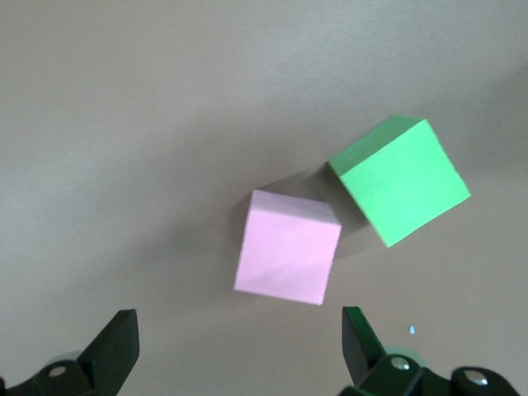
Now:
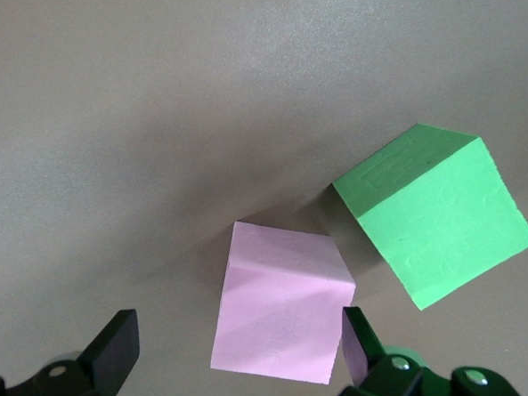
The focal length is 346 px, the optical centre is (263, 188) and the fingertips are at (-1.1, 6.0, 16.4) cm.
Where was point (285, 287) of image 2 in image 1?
[291, 227]
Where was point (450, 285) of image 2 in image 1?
[410, 227]
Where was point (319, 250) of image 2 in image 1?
[316, 208]
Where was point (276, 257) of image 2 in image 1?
[284, 209]
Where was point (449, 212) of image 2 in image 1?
[406, 172]
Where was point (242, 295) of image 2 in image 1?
[259, 232]
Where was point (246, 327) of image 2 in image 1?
[262, 257]
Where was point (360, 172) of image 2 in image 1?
[348, 150]
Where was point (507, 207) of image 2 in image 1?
[448, 170]
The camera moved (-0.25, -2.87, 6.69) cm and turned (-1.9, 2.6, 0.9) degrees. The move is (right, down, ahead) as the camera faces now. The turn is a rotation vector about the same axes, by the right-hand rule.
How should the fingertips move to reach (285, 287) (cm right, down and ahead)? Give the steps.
In image 1: (291, 227)
Lens distortion: small
Corrected for the turn = (291, 227) rotated by (1.9, -2.6, -0.9) degrees = (276, 215)
Shift in y = 215 - 287 = -72 px
Pixels from centre = 215 - 188 = 27 px
Depth = (focal length · move down - pixels from centre · move ahead) / shift = (346 · (-2.87) - 27 · 6.69) / (-72) = (-993.02 - 180.63) / (-72) = -1173.65 / (-72) = 16.3 cm
Right of the camera = (x - centre x) · depth / focal length = (285 - 263) · 16.3 / 346 = 1.0 cm
Down from the camera = (y - centre y) · depth / focal length = (287 - 188) · 16.3 / 346 = 4.7 cm
Offset = (right, down, depth) - fingertips = (1.0, 4.7, 16.3) - (-1.1, 6.0, 16.4) = (2.1, -1.3, -0.1) cm
Is that point where the fingertips would close? maybe
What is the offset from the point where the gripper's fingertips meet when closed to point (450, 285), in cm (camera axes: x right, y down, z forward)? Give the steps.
In image 1: (410, 227)
Lens distortion: small
Corrected for the turn = (410, 227) rotated by (1.9, -2.6, -0.9) degrees = (392, 213)
Shift in y = 213 - 285 = -72 px
Pixels from centre = 213 - 188 = 25 px
Depth = (focal length · move down - pixels from centre · move ahead) / shift = (346 · (-2.87) - 25 · 6.69) / (-72) = (-993.02 - 167.25) / (-72) = -1160.27 / (-72) = 16.1 cm
Right of the camera = (x - centre x) · depth / focal length = (450 - 263) · 16.1 / 346 = 8.7 cm
Down from the camera = (y - centre y) · depth / focal length = (285 - 188) · 16.1 / 346 = 4.5 cm
Offset = (right, down, depth) - fingertips = (8.7, 4.5, 16.1) - (-1.1, 6.0, 16.4) = (9.8, -1.5, -0.3) cm
Is that point where the fingertips would close? no
